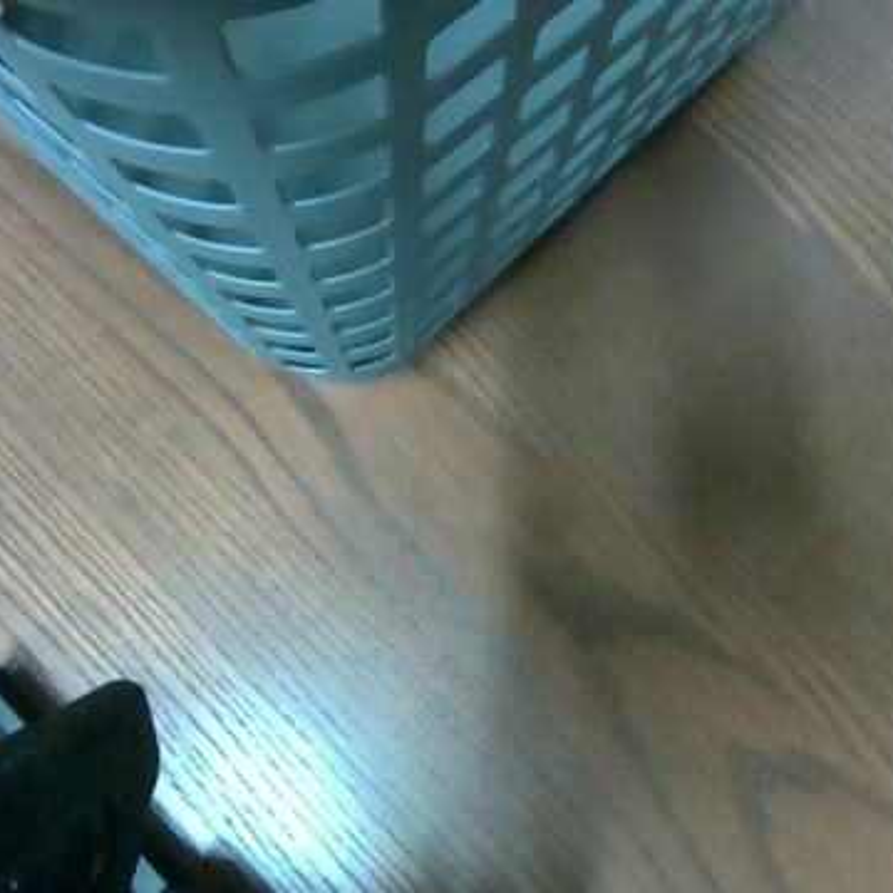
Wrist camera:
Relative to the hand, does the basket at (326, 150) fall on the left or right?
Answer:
I'm going with left.
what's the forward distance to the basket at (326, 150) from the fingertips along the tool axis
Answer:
Estimated 3.8 inches.
